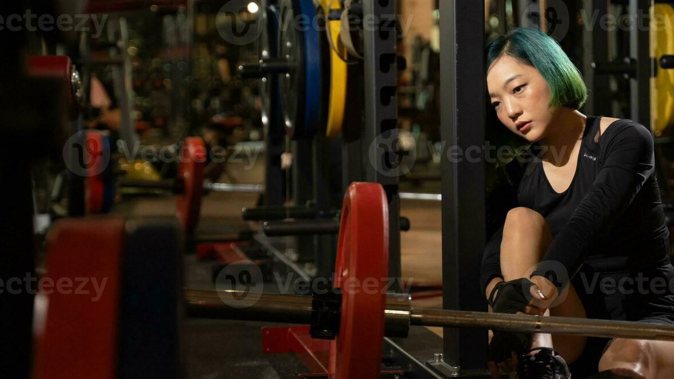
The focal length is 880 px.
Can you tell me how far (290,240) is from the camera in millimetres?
4494

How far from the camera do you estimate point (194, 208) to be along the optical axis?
420cm

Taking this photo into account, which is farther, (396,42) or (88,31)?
(88,31)

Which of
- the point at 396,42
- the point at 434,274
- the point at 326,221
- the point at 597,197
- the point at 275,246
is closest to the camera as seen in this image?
the point at 597,197

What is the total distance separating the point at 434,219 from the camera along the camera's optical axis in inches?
211

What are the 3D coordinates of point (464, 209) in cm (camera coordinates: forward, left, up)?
(182, -26, -4)

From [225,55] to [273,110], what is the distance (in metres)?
7.11

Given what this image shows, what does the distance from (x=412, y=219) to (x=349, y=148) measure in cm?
230

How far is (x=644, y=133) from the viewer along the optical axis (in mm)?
1624

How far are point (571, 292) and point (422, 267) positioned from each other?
208 cm

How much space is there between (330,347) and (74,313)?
4.32 ft

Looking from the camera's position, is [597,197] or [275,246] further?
[275,246]

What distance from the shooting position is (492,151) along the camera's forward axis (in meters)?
1.94

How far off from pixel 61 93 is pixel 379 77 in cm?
161

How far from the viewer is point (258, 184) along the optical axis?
7.60 metres

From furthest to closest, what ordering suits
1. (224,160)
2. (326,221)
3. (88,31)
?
(224,160)
(88,31)
(326,221)

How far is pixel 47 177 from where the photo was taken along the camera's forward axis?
5.12 metres

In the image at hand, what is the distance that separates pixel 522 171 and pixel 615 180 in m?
0.36

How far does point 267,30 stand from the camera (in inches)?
145

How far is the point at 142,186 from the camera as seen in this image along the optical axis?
4.36 metres

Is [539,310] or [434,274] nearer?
[539,310]

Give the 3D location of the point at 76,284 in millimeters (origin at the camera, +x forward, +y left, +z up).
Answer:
(838, 244, -89)

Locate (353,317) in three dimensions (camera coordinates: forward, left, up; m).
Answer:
(1.23, -0.02, -0.18)
